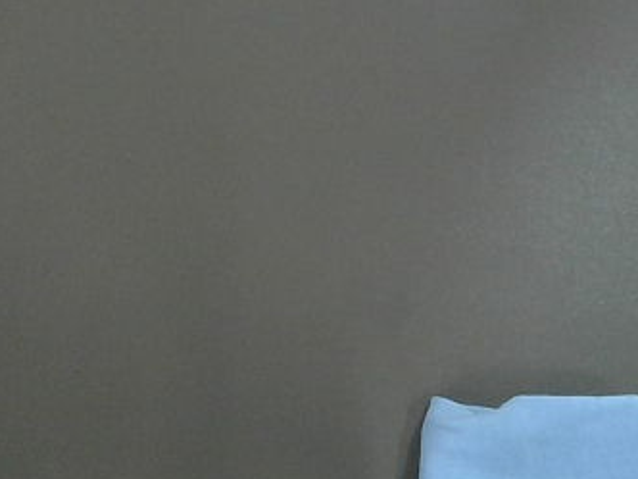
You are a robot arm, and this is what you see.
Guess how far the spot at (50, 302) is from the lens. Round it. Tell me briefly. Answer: The spot at (50, 302) lies at roughly 26 centimeters from the camera.
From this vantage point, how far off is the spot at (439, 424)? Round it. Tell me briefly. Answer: In this image, the depth of the spot at (439, 424) is roughly 25 centimeters.
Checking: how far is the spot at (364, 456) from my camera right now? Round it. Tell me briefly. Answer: The depth of the spot at (364, 456) is 25 centimeters.
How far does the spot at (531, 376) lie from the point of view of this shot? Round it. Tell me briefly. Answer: Looking through the camera, the spot at (531, 376) is about 26 centimeters away.
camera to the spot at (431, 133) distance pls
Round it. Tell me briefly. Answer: The spot at (431, 133) has a depth from the camera of 29 centimeters.
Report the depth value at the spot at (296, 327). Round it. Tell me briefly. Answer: From where the picture was taken, the spot at (296, 327) is about 26 centimeters away.
